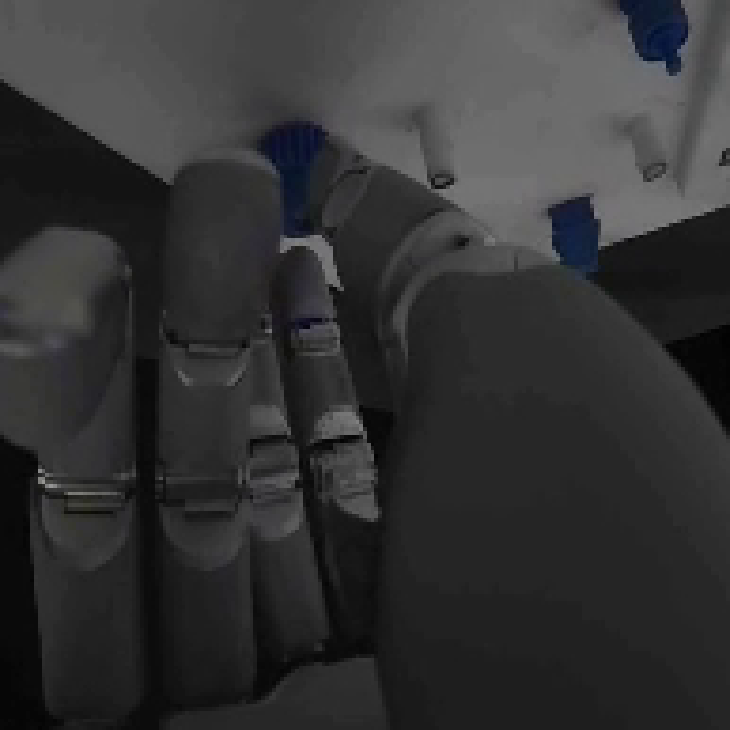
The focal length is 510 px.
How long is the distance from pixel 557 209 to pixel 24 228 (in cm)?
20.1

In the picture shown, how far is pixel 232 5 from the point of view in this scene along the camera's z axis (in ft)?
0.308

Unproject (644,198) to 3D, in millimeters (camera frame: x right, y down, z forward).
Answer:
(124, -60, 198)

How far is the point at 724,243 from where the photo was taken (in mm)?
269

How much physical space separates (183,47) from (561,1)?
0.288ft

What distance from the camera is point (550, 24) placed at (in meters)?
0.109

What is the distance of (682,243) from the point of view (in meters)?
0.263

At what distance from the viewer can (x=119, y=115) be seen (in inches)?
4.47

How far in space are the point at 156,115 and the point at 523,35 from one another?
93 millimetres

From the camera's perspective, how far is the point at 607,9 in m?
0.105

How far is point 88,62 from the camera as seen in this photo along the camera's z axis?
0.097 m

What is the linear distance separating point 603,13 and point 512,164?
0.061m

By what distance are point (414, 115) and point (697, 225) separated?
0.651 feet

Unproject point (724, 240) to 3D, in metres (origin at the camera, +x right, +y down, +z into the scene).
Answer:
(0.226, -0.064, 0.266)

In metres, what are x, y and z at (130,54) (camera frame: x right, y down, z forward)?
(-0.053, -0.054, 0.099)

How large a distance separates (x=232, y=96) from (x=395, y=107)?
0.044 metres

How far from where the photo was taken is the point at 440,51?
0.115 meters

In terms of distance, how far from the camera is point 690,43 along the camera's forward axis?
0.114m
